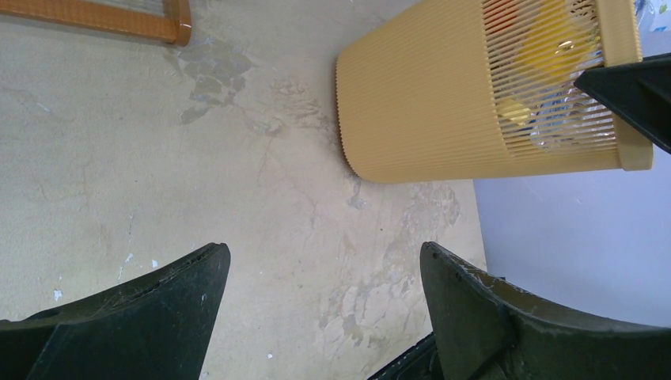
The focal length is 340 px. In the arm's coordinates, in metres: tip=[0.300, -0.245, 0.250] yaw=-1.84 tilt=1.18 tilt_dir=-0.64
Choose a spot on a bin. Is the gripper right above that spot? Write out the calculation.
Bin: pixel (464, 107)
Spot straight below the gripper: (168, 254)
Error right in the picture ≈ 0.215 m
Error up in the picture ≈ 0.150 m
Picture right, in the arm's axes = (cos(yaw), sin(yaw)) = (cos(-1.84), sin(-1.84)) = (-0.266, -0.964)
Picture up, in the arm's axes = (-sin(yaw), cos(yaw)) = (0.964, -0.266)
Move = error right × picture right + error up × picture up = 0.215 × (-0.266, -0.964) + 0.150 × (0.964, -0.266) = (0.087, -0.247) m
Target = tip + move = (0.300, -0.245) + (0.087, -0.247) = (0.387, -0.492) m
Length of the move = √(0.087² + (-0.247)²) = 0.262 m
Lined up (within 0.02 m)? 0.262 ≥ 0.02, so no
